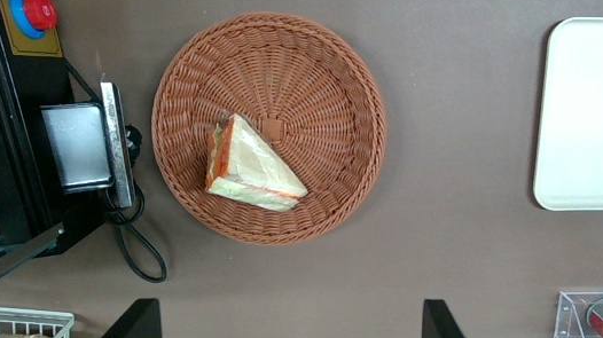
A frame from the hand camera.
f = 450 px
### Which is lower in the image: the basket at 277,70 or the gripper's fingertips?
The gripper's fingertips

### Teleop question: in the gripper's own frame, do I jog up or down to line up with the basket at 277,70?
Up

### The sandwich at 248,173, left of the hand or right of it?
Left

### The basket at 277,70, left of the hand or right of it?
Left

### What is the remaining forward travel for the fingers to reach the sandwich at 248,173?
Approx. 34.7 centimetres

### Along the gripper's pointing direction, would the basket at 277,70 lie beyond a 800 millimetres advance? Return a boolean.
False

